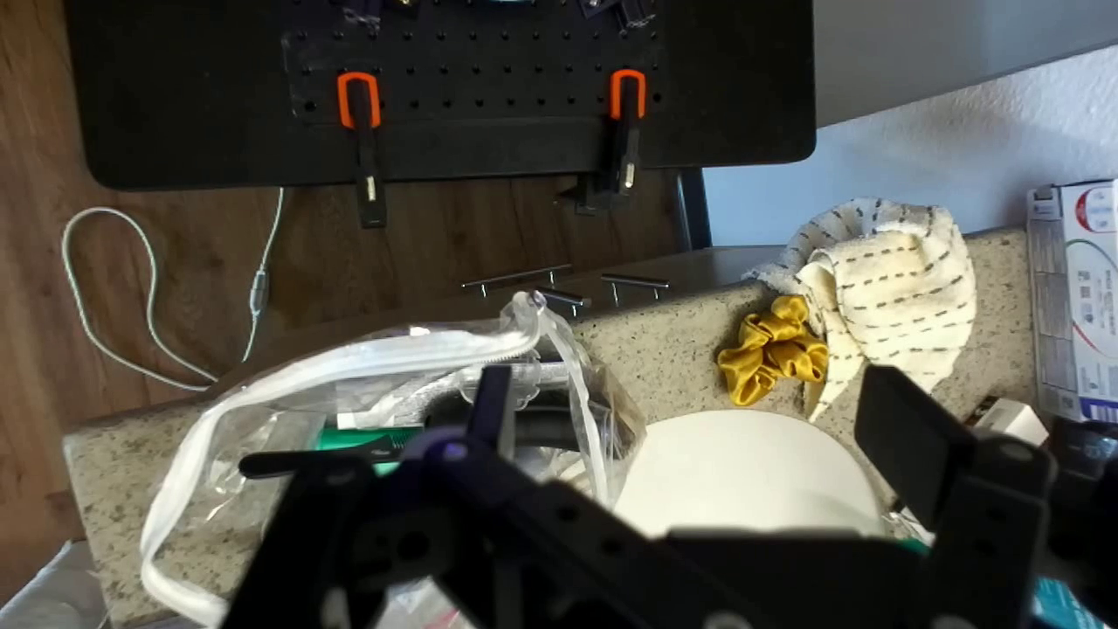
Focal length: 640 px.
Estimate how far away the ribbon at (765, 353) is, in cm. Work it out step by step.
Real span ≈ 8.8 cm
Endpoints: (719, 371), (815, 335)
Apparent span = √((815 - 719)² + (371 - 335)²) = 103 px
Distance from the camera = focal length × real span / apparent span = 640 × 8.8 / 103 = 54.7 cm
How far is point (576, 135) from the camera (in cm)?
53.4
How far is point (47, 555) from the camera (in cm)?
117.5
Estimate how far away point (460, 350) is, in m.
0.290
